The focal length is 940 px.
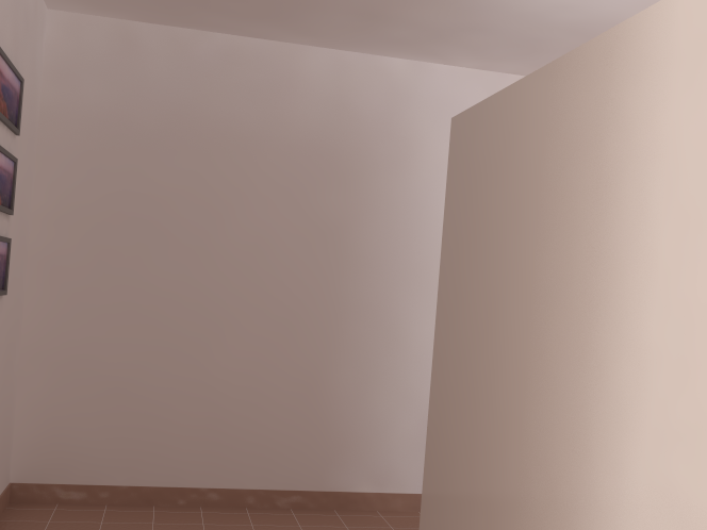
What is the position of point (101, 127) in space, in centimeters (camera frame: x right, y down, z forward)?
(-129, -70, 493)

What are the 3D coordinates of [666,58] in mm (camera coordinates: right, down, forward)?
(782, -518, 2342)

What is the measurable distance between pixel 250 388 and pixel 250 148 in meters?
1.28

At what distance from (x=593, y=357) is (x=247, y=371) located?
2.77 meters

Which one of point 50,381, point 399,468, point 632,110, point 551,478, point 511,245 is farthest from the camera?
point 399,468

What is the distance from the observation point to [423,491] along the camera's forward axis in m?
4.14

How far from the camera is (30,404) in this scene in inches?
191

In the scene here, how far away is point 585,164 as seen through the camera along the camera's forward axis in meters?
2.76

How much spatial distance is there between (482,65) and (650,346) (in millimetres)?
3207

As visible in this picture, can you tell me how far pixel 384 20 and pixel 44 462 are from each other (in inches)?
110

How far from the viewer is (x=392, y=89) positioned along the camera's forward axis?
522 centimetres

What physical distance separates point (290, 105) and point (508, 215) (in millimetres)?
2074

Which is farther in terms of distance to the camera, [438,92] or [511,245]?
[438,92]

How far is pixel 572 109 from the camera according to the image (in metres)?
2.89

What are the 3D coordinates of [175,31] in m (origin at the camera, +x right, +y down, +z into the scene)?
(-0.93, -1.21, 5.01)

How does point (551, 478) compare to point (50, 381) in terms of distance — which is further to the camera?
point (50, 381)

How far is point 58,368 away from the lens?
487 cm

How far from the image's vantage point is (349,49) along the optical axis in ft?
16.9

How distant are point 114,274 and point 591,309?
117 inches

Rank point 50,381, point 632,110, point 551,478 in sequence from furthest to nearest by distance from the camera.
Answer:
point 50,381 > point 551,478 > point 632,110

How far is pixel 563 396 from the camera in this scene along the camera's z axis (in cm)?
276

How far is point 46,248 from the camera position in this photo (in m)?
4.87

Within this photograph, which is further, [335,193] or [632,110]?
[335,193]
